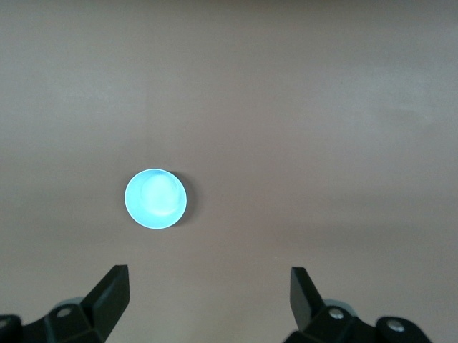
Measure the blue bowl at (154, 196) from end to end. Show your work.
Actual size ≈ 12.0 cm
Edge pixels: (124, 198), (186, 198)
Apparent size = 186 − 124 = 62 px
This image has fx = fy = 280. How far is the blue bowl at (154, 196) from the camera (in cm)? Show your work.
Distance from the camera = focal length × actual size / apparent size = 280 × 12.0 / 62 = 54.2 cm
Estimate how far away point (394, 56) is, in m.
0.536
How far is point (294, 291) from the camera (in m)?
0.142
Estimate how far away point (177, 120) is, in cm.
55.6
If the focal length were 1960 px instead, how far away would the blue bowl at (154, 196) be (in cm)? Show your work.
Distance from the camera = focal length × actual size / apparent size = 1960 × 12.0 / 62 = 379.4 cm
